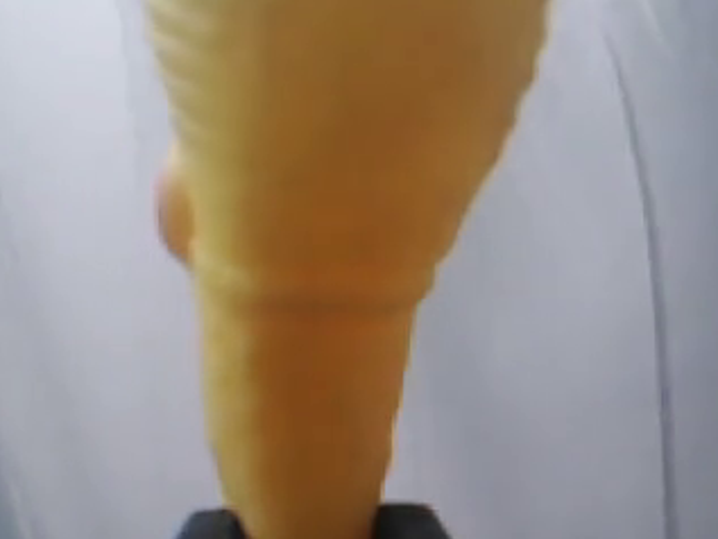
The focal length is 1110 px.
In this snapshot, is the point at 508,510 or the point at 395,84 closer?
the point at 395,84

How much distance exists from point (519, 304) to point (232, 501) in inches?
17.83

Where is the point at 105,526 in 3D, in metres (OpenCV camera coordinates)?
(-0.149, 0.151, 0.650)

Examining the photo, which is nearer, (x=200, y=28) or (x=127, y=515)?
(x=200, y=28)

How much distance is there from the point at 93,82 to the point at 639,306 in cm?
33.6

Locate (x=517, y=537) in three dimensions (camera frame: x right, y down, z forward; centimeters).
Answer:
(7.7, 13.2, 55.0)

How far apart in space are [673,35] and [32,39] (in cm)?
37.0

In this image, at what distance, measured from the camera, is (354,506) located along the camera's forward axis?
0.105m

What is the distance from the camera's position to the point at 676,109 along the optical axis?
527 millimetres

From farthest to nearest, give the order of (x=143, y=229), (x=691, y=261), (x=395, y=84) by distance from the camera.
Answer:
(x=143, y=229) > (x=691, y=261) > (x=395, y=84)

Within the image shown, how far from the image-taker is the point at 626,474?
0.531 meters

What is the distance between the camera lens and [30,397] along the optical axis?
2.201 ft

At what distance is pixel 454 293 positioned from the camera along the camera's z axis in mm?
566

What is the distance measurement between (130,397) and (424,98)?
0.576m

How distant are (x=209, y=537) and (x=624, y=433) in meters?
0.451

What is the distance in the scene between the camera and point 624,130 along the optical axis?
53.6 cm

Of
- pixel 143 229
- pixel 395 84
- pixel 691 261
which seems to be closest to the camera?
pixel 395 84

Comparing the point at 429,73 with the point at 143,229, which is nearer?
the point at 429,73

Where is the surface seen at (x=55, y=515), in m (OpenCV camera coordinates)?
(-0.183, 0.148, 0.665)

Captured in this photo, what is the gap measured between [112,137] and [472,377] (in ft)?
0.836

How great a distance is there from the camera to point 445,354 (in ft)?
1.858

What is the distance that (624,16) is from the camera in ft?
1.763

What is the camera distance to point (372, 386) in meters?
0.102
